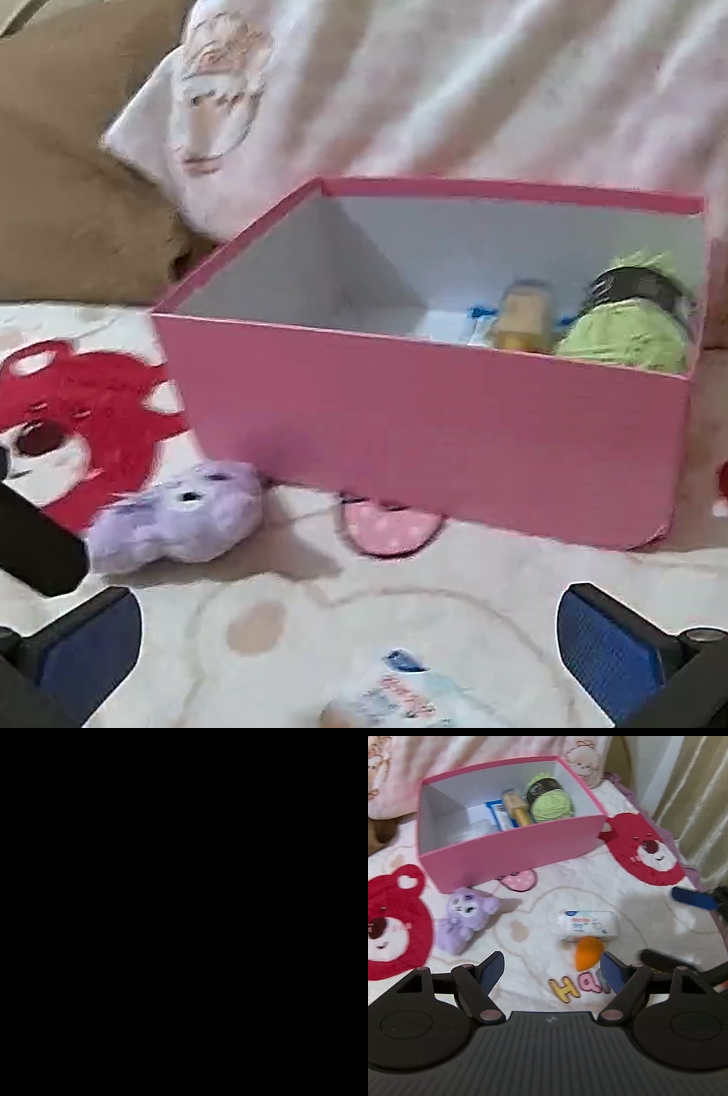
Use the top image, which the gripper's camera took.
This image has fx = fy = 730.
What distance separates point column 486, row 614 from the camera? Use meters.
0.329 m
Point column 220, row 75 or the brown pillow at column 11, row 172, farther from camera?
The brown pillow at column 11, row 172
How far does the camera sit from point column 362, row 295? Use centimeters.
59.4 cm
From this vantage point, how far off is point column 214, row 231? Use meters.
0.627 m
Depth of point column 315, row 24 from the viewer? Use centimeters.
53.8 cm
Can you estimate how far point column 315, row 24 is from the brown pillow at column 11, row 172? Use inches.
15.1 in
